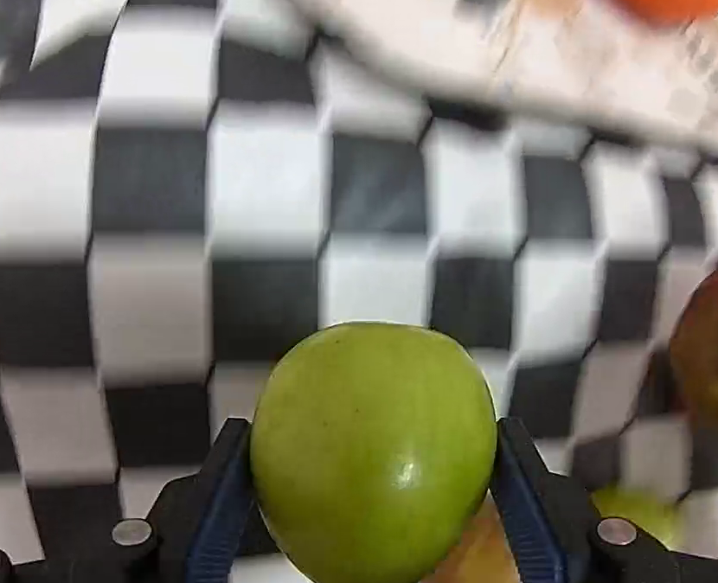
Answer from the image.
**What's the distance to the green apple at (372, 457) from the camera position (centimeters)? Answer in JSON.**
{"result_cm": 9.2}

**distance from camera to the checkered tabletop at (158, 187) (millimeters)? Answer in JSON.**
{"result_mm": 185}

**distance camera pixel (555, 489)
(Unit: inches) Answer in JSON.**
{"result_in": 3.5}

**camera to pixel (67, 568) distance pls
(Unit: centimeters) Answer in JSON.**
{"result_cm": 6.8}

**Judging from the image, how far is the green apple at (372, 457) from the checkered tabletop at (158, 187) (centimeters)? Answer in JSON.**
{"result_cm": 13.9}

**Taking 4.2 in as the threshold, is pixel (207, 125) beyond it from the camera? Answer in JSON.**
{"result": true}

